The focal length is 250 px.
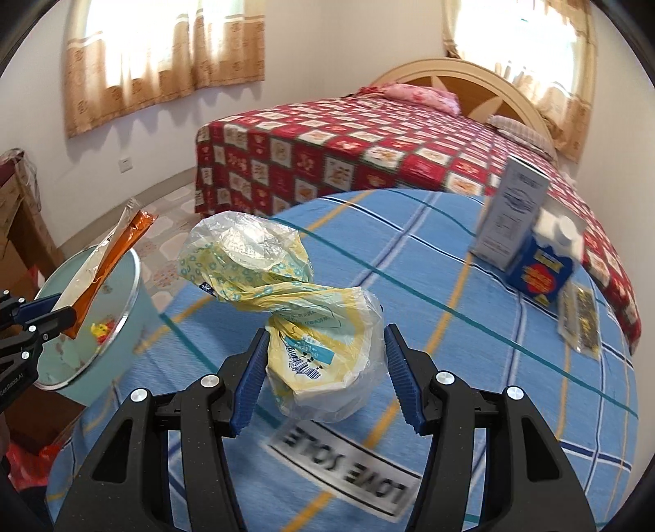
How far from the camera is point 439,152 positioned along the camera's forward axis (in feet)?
1.82

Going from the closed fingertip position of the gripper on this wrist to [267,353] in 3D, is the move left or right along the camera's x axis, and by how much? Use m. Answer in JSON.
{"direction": "left", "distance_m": 0.027}

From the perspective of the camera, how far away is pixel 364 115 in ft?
3.01

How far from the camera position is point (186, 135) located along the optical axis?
1439 mm

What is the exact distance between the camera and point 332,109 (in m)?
0.96

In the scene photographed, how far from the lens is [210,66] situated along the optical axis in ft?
3.74

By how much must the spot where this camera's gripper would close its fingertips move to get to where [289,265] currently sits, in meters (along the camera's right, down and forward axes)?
(-0.020, -0.038, 0.008)

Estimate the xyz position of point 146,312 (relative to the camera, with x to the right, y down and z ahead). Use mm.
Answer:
(-196, 48, 228)

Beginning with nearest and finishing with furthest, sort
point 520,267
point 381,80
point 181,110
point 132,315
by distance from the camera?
point 132,315 < point 520,267 < point 181,110 < point 381,80

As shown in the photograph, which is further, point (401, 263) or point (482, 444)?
point (401, 263)

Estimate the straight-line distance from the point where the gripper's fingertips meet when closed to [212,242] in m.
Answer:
0.08

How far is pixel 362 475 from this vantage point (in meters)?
0.11

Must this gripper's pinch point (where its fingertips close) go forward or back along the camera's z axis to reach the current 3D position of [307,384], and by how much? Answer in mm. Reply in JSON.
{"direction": "back", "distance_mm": 32}

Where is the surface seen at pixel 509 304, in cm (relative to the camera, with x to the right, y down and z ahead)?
(19.4, 3.8, 21.0)

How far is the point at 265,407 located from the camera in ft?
0.45

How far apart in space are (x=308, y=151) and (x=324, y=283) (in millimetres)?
506

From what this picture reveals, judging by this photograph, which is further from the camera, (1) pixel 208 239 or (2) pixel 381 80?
(2) pixel 381 80

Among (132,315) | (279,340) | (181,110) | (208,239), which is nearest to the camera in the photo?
(279,340)

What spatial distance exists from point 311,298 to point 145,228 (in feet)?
0.57

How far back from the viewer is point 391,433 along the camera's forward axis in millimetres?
131

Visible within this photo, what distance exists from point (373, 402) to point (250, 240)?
0.13 meters

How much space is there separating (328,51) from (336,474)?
3.11 metres

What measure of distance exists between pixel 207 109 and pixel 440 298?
1.98 metres

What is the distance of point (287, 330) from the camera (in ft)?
0.39

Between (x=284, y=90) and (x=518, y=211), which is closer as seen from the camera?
(x=518, y=211)

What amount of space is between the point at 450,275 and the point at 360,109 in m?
1.11

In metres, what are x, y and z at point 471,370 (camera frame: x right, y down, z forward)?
(0.117, 0.080, 0.163)
